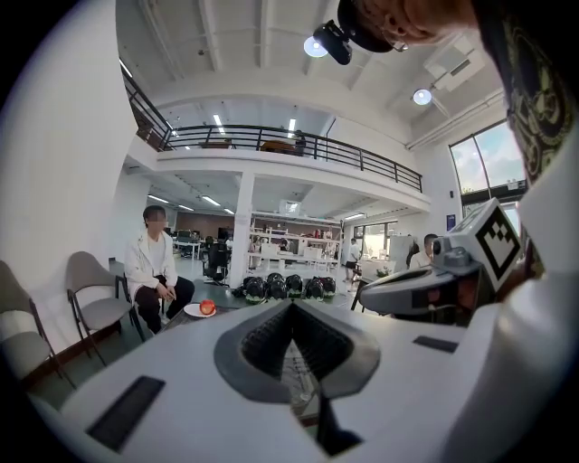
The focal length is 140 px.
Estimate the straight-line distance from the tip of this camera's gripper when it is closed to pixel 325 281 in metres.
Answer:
2.584

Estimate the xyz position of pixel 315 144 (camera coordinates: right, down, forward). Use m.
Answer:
(0.635, -2.139, 2.978)

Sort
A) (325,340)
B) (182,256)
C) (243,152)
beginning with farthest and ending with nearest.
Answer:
(182,256)
(243,152)
(325,340)

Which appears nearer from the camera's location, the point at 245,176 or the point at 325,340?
the point at 325,340

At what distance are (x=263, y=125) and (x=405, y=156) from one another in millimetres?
5810

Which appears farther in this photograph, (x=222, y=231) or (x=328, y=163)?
(x=222, y=231)

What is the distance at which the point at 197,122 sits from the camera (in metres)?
4.248

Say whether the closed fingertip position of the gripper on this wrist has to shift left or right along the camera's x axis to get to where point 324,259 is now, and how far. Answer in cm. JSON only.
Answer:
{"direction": "right", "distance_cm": 74.3}

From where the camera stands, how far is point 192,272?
3.268m

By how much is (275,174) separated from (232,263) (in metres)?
1.948

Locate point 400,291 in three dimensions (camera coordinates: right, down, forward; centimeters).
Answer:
(11.5, 6.3, 11.1)

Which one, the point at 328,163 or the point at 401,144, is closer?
the point at 328,163

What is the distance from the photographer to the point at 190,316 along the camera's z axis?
0.536m

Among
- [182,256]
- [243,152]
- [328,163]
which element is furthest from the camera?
[182,256]

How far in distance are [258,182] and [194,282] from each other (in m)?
3.019

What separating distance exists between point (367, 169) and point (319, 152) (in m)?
1.359

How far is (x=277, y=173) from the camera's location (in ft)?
8.670

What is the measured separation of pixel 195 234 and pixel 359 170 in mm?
6696

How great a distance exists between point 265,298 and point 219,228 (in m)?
5.143

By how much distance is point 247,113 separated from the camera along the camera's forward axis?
173.90 inches

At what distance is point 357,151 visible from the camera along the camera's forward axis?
3236 millimetres

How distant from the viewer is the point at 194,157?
240.4cm

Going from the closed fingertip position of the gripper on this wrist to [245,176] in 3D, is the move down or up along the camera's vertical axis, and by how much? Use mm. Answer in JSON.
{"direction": "up", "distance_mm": 1150}

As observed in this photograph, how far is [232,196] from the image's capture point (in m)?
4.854

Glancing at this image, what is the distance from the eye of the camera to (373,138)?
11.315ft

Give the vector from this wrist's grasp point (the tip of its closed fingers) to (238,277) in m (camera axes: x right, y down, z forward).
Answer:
(-0.990, 0.837, 2.348)

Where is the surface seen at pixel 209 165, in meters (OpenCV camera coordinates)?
(-1.689, -1.383, 2.476)
